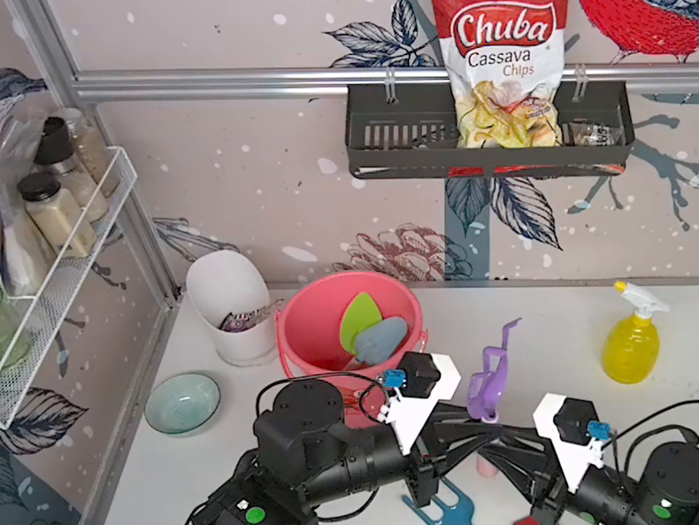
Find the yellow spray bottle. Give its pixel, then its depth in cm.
(633, 343), 102.1 cm
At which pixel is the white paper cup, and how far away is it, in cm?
(228, 290), 105.0 cm
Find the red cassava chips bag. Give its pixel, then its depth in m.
(501, 32), 0.815 m
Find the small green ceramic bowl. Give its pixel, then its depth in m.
(174, 402), 1.029 m
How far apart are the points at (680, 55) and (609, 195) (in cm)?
26.4
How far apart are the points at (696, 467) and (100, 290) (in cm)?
97.3
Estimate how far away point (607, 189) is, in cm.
116.1
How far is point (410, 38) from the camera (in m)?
0.939
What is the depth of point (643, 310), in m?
0.987
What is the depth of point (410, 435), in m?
0.573
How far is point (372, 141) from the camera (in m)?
0.951
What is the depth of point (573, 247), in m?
1.237
